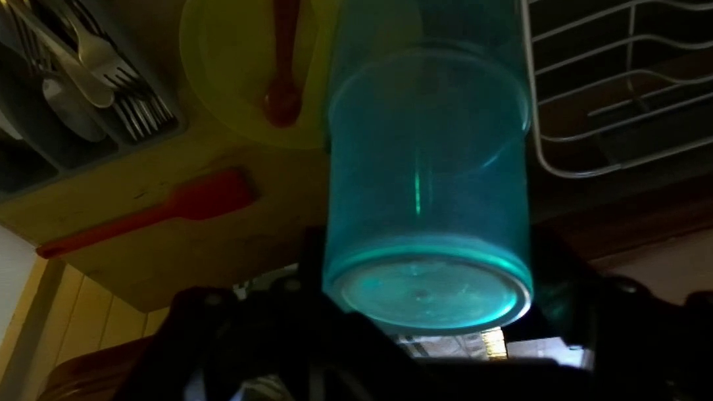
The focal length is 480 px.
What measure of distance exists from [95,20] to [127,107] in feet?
0.234

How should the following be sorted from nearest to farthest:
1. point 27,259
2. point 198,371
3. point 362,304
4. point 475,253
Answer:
point 198,371
point 475,253
point 362,304
point 27,259

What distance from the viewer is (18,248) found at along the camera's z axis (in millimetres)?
1664

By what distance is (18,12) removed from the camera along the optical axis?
29.7 cm

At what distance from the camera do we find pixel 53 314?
82.1 cm

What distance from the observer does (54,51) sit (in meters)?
0.324

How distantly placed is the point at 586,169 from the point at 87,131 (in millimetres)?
399

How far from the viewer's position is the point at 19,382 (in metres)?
0.744

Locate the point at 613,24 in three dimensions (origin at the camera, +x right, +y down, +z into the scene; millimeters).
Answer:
(181, -124, 350)

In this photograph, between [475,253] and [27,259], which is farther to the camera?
[27,259]

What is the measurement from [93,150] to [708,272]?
524mm

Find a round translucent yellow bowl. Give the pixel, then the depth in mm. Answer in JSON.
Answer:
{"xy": [226, 68], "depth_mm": 385}

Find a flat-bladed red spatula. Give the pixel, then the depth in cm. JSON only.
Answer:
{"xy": [200, 201], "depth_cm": 49.6}

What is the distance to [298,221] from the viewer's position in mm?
543

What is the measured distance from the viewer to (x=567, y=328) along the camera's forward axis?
13.8 centimetres

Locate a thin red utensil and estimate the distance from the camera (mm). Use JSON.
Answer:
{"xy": [285, 41], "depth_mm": 374}

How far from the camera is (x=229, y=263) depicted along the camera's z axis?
591mm

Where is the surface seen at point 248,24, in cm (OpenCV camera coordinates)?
(-8.2, -13.3, 36.2)

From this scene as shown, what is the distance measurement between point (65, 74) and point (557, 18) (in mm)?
354

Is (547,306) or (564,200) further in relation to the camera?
(564,200)
